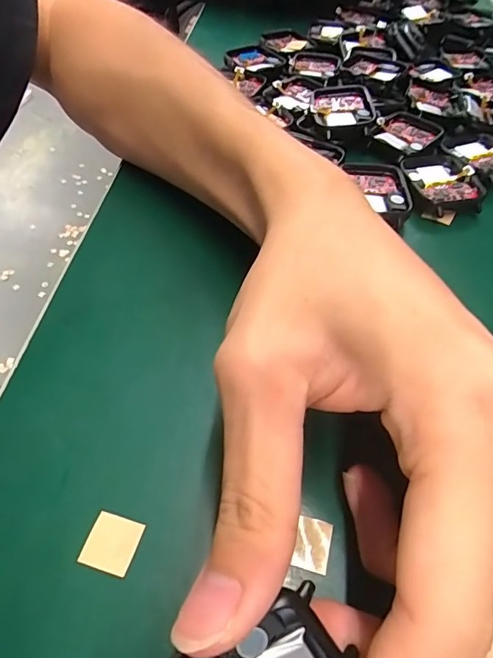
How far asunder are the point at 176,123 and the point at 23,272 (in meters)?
1.183

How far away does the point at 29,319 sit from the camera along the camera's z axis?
113.0 centimetres

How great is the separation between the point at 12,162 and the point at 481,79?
63.02 inches

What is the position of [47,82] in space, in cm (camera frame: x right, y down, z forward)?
(-12.9, -16.0, 28.3)

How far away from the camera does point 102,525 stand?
0.452 feet

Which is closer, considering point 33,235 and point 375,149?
point 375,149

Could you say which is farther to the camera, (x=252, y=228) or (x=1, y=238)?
(x=1, y=238)

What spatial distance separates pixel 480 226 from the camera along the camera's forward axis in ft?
0.768

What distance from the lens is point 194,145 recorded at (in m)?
0.193

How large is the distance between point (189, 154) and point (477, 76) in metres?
0.259

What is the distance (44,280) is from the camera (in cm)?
120.6

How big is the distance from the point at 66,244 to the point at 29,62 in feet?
3.797

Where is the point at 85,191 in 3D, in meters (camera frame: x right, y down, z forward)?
(-0.561, -0.479, 1.517)

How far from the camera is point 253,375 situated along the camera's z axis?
10.9 cm

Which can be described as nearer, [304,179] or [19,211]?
[304,179]

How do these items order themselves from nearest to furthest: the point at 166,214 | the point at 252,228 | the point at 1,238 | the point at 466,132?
the point at 252,228 < the point at 166,214 < the point at 466,132 < the point at 1,238

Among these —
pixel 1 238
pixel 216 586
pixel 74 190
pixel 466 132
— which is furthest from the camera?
pixel 74 190

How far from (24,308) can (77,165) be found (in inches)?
27.09

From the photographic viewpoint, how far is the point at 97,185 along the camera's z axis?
1527 mm

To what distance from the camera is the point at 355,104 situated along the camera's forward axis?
0.274 metres

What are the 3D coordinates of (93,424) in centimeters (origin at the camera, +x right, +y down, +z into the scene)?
(-5.5, 3.4, 15.8)

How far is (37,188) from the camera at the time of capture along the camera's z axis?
1.465 metres

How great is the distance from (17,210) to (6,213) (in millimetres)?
37
